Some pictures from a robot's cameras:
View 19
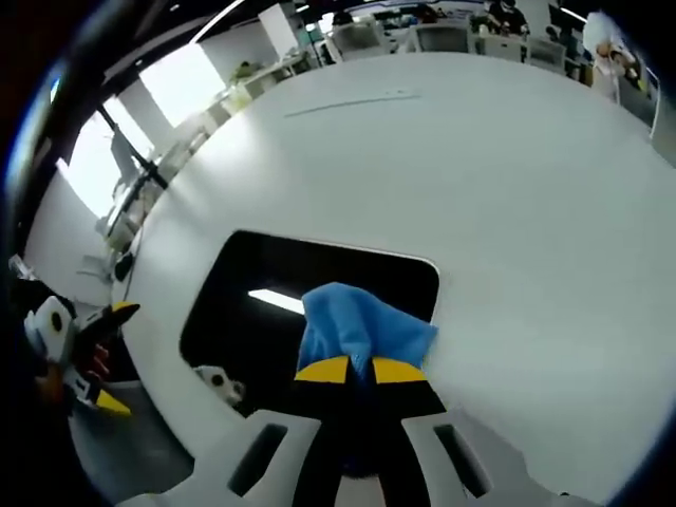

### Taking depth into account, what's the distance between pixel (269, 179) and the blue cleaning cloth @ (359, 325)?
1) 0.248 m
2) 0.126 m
1) 0.248 m

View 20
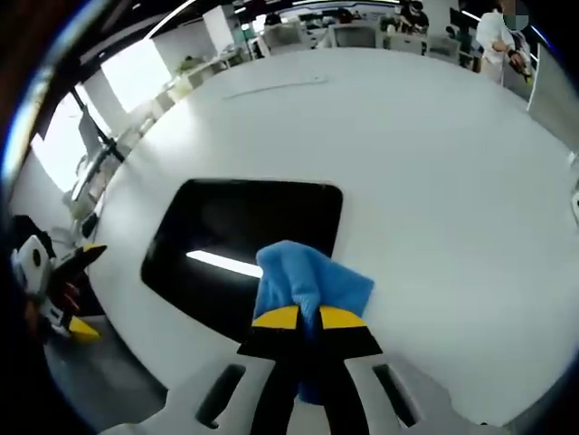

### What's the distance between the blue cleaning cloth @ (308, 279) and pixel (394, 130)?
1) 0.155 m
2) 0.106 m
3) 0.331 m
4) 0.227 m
4) 0.227 m

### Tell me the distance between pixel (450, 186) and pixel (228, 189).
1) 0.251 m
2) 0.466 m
1) 0.251 m

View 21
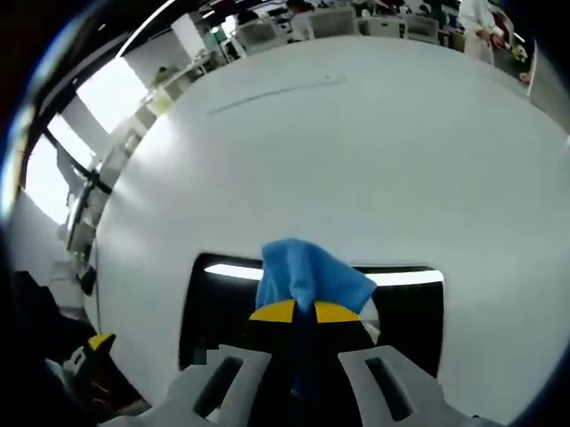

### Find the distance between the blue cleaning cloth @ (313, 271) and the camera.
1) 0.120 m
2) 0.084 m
1) 0.120 m

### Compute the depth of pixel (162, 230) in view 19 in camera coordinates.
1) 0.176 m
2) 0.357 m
2) 0.357 m

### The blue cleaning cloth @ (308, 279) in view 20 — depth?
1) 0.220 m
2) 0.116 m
2) 0.116 m

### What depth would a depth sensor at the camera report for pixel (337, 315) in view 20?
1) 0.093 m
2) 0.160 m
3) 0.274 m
1) 0.093 m

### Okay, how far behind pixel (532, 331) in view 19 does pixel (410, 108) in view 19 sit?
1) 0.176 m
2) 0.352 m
1) 0.176 m

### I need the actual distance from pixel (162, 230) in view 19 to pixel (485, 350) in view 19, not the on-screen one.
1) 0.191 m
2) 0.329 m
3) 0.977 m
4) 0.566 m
4) 0.566 m

